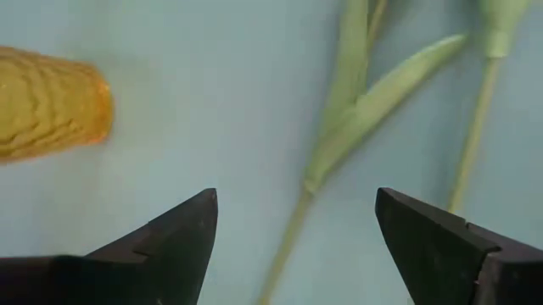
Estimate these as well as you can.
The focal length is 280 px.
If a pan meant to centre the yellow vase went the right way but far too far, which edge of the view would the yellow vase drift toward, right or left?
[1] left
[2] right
2
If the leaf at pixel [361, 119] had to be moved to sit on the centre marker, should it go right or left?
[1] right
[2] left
2
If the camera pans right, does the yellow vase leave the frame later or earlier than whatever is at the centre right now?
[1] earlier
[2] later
1
